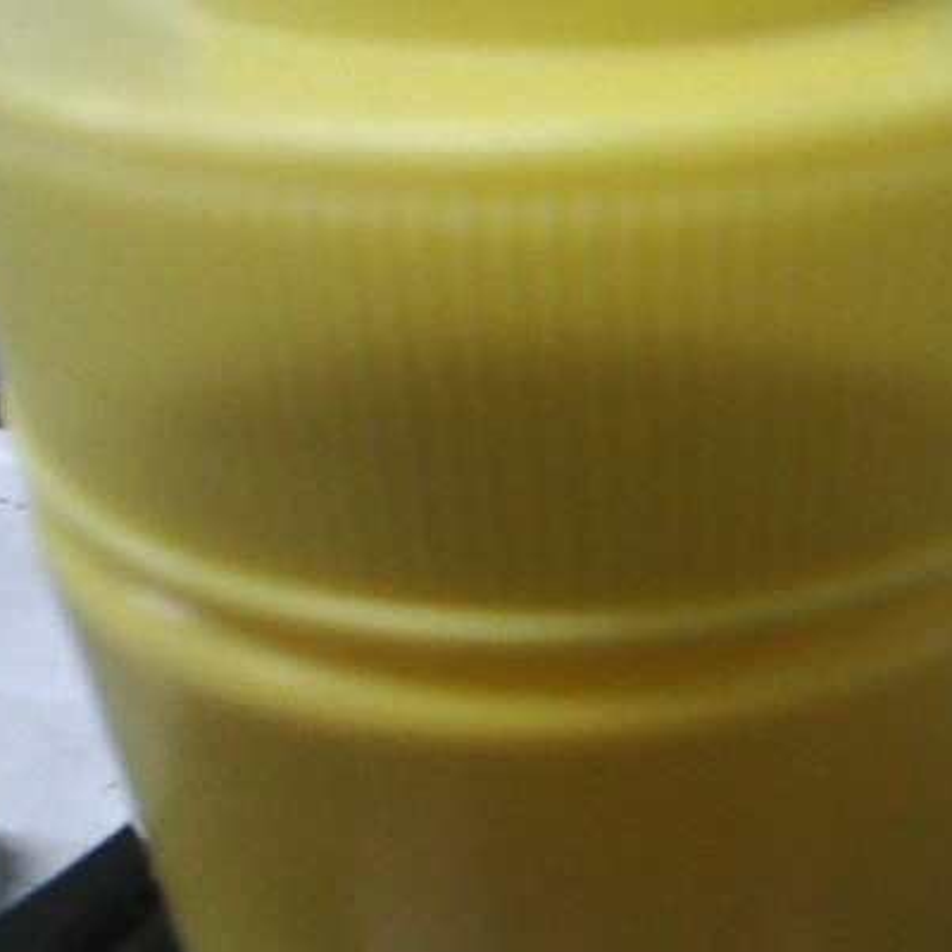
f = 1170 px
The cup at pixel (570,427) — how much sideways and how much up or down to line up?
0.8 cm left and 3.9 cm up to line up with the cup at pixel (570,427).
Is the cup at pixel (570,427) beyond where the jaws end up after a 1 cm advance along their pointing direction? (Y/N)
Y
